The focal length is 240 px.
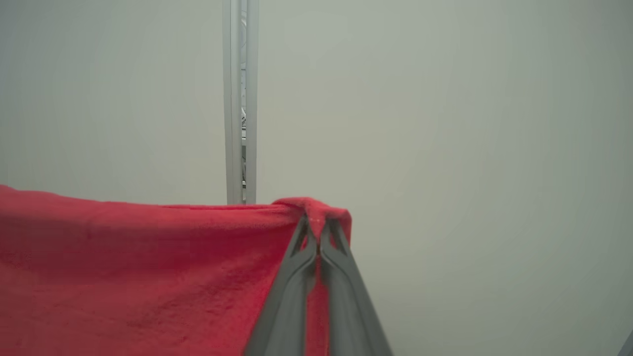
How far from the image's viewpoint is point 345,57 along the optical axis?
19.79 inches

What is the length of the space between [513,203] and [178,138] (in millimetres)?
776

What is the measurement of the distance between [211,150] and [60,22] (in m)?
0.49

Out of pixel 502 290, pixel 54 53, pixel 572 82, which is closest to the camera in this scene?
pixel 572 82

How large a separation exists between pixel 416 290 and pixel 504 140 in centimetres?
36.2

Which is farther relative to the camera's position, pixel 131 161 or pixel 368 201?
pixel 131 161

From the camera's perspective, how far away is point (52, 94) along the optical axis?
677mm

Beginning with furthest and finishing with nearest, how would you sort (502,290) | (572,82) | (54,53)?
(54,53), (502,290), (572,82)

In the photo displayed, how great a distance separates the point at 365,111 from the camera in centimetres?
51.5

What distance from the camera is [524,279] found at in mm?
492

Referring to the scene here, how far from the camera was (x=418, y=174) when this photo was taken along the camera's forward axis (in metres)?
0.51

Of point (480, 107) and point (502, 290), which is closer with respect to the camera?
point (480, 107)

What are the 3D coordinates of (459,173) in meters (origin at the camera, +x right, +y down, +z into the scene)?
(0.289, -0.049, 0.490)

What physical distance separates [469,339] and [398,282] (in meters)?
0.20

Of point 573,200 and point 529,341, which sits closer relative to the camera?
point 573,200

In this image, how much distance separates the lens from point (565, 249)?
46.2 cm

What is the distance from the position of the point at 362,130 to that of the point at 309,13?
0.855 feet

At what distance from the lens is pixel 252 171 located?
1.987 ft

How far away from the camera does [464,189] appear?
0.49 metres

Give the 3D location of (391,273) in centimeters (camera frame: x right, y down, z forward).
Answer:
(17.4, 17.6, 56.4)

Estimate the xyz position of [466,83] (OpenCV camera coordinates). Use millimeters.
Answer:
(285, -217, 458)

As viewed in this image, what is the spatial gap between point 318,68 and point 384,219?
0.36 meters

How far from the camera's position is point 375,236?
1.833 feet
